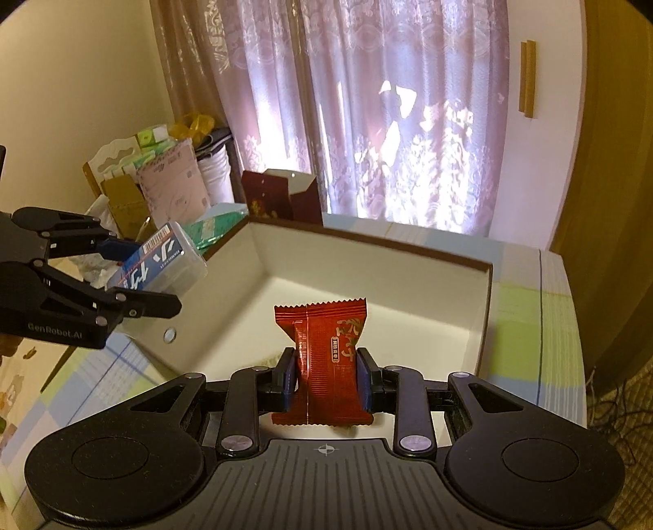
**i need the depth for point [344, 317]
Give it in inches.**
~5.6in

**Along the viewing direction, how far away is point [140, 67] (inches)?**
~48.4in

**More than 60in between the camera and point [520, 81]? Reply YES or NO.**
NO

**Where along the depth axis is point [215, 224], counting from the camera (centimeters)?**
~59.0cm

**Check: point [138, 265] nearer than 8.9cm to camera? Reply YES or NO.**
NO

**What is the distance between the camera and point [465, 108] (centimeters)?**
~100.9cm

